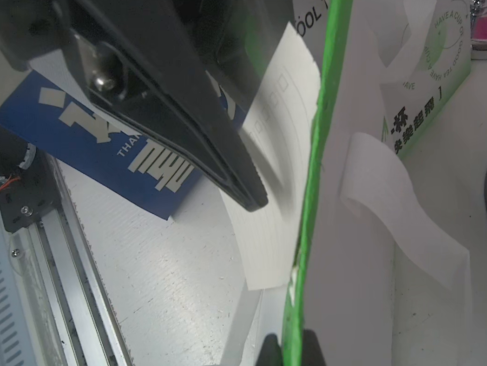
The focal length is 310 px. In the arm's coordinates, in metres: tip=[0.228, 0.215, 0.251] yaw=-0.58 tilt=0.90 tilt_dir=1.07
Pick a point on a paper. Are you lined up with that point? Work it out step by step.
Paper: at (276, 126)
Where the gripper would land if it went straight down: (296, 336)
Offset right in the picture ~ 0.002 m
Offset up in the picture ~ 0.068 m
Picture right, in the arm's axes = (cos(yaw), sin(yaw)) = (cos(-0.58), sin(-0.58)) = (0.836, -0.548)
Picture up, in the arm's axes = (-sin(yaw), cos(yaw)) = (0.548, 0.836)
Move = offset right * picture right + offset up * picture up = 0.002 * (0.836, -0.548) + 0.068 * (0.548, 0.836) = (0.039, 0.056) m
New position = tip + move = (0.228, 0.215) + (0.039, 0.056) = (0.267, 0.271) m
Length of the move = sqrt(0.039**2 + 0.056**2) = 0.068 m
Lined up (within 0.02 m)? 0.068 >= 0.02, so no
